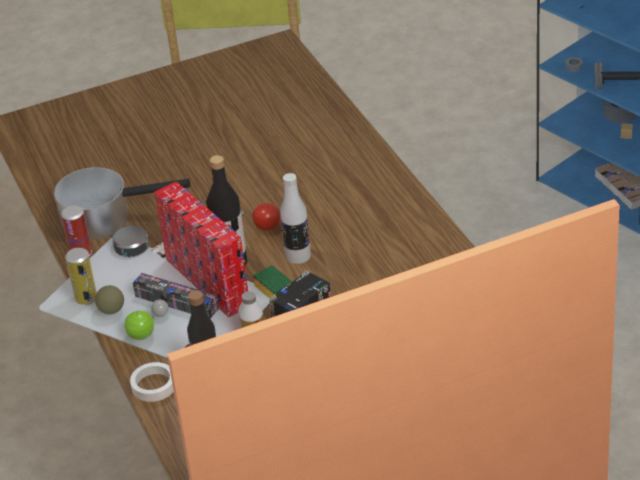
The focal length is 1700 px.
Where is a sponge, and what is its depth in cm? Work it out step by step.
Location: (270, 281)
Edges: (258, 289), (280, 272)
Size in pixels = √((280 − 258)² + (289 − 272)²) = 28 px
True size ≈ 6.5 cm
Depth = focal length × true size / size in pixels = 1700 × 6.5 / 28 = 394.6 cm
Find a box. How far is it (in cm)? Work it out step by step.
Location: (171, 293)
Edges: (133, 283), (218, 308)
Size in pixels = √((218 − 133)² + (308 − 283)²) = 89 px
True size ≈ 21.1 cm
Depth = focal length × true size / size in pixels = 1700 × 21.1 / 89 = 403.0 cm
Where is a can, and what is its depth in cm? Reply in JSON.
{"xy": [76, 228], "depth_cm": 399.5}
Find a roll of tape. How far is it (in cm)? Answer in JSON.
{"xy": [151, 393], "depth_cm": 365.7}
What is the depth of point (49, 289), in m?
5.271
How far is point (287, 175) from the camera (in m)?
3.882
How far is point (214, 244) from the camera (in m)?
3.746
